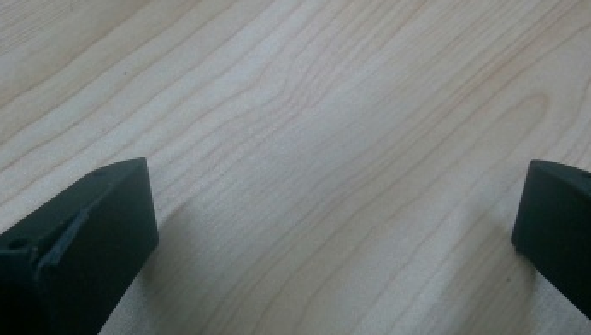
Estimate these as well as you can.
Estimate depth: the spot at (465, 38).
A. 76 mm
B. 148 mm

B

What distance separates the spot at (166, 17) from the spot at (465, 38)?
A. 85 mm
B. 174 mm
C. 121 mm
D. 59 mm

C

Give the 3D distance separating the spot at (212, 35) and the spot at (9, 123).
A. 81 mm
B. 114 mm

A

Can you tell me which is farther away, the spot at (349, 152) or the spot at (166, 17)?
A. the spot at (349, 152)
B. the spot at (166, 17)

B

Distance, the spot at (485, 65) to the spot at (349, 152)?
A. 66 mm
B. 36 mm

A

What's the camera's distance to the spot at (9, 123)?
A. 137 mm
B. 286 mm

A

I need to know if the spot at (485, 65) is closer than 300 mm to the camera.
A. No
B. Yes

B

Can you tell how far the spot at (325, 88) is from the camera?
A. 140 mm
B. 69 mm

A

